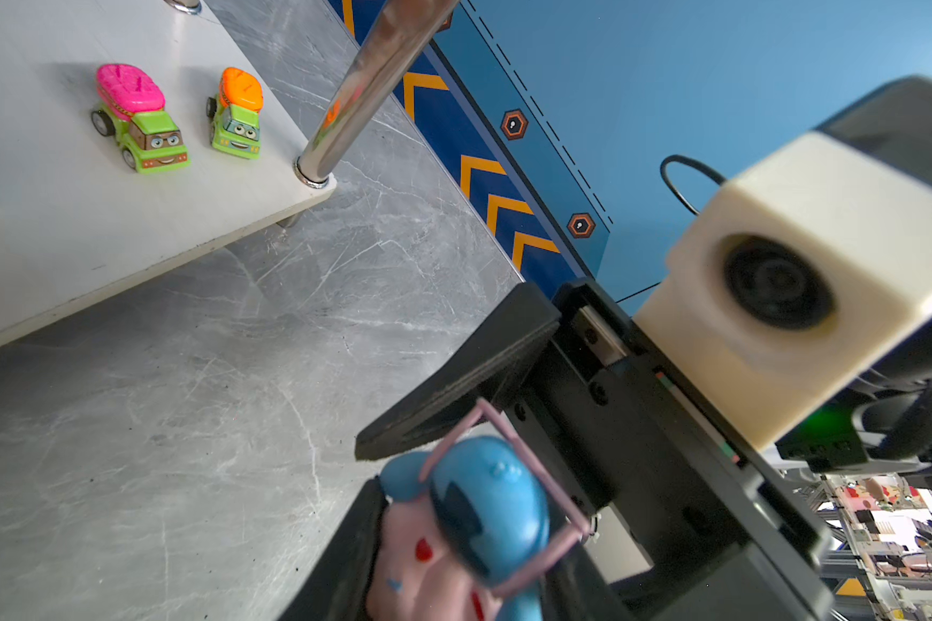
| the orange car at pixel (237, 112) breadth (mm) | 30 |
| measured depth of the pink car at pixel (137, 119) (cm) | 20.0 |
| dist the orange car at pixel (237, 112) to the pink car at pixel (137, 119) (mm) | 59 |
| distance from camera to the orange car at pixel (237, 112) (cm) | 24.6 |
